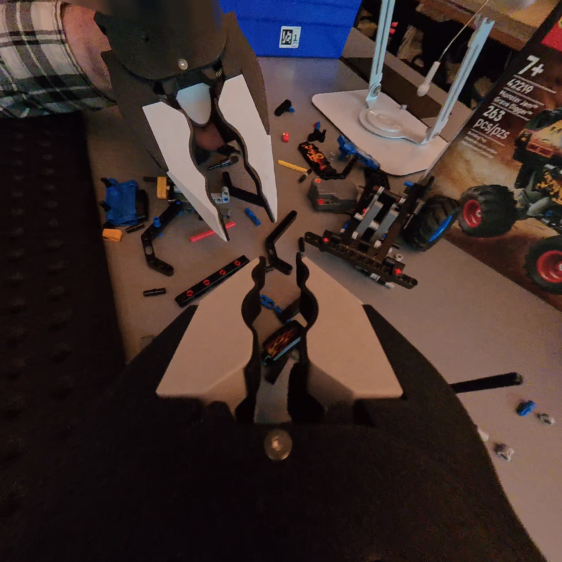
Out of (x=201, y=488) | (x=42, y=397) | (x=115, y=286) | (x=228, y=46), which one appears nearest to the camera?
(x=201, y=488)

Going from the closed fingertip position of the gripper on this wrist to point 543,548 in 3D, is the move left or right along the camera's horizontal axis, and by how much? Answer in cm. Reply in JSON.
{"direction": "right", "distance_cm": 16.4}

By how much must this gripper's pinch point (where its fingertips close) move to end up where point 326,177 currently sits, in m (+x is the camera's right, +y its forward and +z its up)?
(0.051, 0.114, 0.102)

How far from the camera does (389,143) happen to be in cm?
36.3

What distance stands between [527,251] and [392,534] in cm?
30.5

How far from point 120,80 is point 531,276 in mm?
393

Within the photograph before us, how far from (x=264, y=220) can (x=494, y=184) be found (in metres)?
0.219

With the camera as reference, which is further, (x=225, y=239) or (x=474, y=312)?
(x=474, y=312)

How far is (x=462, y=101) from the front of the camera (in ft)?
6.418

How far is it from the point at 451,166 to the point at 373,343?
9.62 inches

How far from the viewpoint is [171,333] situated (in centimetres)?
8.0

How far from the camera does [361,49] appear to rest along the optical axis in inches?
22.49

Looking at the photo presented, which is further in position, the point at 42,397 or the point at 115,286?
the point at 115,286

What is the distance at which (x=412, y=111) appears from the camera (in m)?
0.438

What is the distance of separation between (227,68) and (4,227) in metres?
0.207

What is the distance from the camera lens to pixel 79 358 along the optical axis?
0.478ft

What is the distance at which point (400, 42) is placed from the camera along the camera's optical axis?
6.359 feet

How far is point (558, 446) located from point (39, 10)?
531 millimetres

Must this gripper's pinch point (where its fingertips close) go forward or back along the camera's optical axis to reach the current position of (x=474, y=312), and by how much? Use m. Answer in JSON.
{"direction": "forward", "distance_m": 0.079}

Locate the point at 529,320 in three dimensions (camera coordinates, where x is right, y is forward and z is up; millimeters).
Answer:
(249, 237, -39)

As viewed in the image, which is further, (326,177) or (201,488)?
(326,177)

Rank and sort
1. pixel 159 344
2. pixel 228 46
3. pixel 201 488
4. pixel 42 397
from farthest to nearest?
pixel 228 46, pixel 42 397, pixel 159 344, pixel 201 488

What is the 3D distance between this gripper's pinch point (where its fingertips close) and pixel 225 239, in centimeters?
6.6

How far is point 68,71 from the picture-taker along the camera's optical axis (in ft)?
0.691

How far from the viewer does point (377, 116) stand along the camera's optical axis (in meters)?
0.384

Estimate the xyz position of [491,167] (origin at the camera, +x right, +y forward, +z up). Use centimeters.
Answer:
(18.9, 21.2, 10.2)

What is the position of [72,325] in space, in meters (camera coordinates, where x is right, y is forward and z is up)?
(-0.136, 0.154, -0.029)
